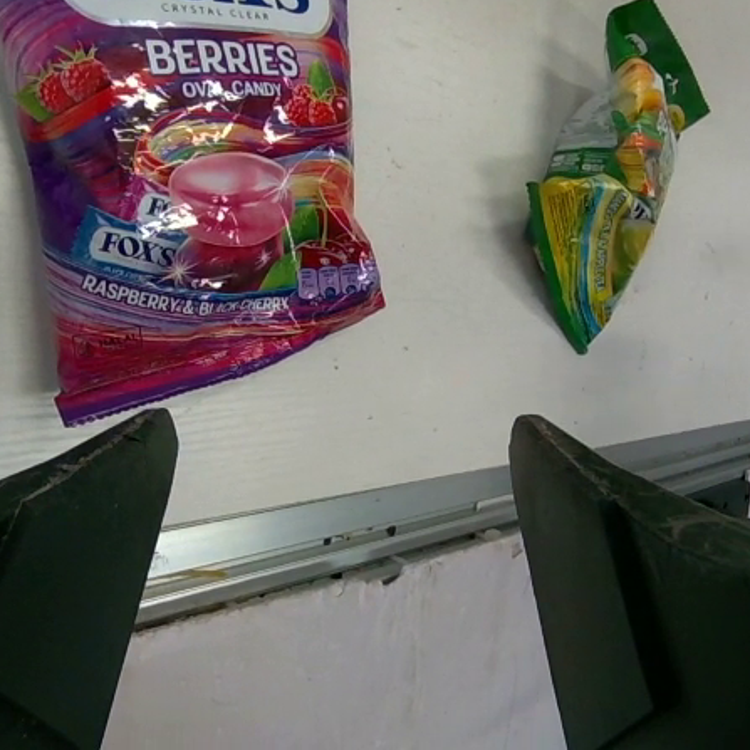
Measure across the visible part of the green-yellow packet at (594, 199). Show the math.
Actual size ~ 14.9 cm
Edges: (550, 294), (673, 36)
Size in the image = sqrt((673 - 550)**2 + (294 - 36)**2) = 286 px
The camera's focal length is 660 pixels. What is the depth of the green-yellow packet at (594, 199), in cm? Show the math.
Distance from the camera = focal length * actual size / size in the image = 660 * 14.9 / 286 = 34.4 cm
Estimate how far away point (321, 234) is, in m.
0.250
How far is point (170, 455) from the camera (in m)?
0.148
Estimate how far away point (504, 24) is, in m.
0.334
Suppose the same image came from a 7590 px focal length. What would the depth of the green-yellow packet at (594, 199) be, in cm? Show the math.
Distance from the camera = focal length * actual size / size in the image = 7590 * 14.9 / 286 = 395.4 cm
